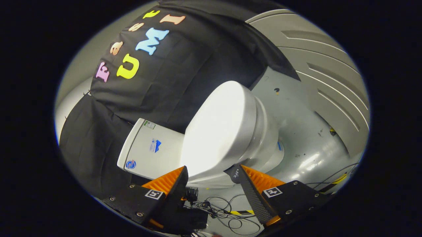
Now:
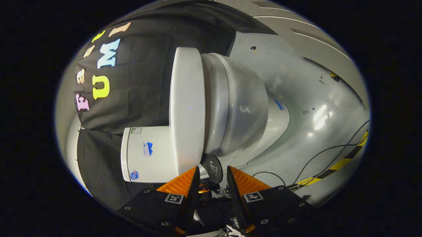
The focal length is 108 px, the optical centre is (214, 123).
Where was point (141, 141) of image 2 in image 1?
[151, 136]
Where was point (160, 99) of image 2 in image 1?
[175, 105]
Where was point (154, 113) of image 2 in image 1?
[164, 114]
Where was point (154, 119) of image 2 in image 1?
[162, 120]
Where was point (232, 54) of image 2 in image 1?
[254, 89]
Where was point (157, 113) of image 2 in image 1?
[167, 115]
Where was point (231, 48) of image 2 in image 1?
[257, 83]
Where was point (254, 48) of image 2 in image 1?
[277, 90]
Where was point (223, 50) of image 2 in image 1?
[248, 82]
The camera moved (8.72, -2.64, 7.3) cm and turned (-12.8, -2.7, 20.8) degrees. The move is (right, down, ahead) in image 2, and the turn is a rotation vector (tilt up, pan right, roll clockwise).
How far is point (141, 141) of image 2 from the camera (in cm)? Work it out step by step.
Match in image 1: (151, 136)
Lens distortion: too large to triangulate
Depth ≈ 42.9 cm
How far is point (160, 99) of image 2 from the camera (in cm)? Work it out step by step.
Match in image 1: (175, 105)
Lens distortion: too large to triangulate
Depth ≈ 93.6 cm
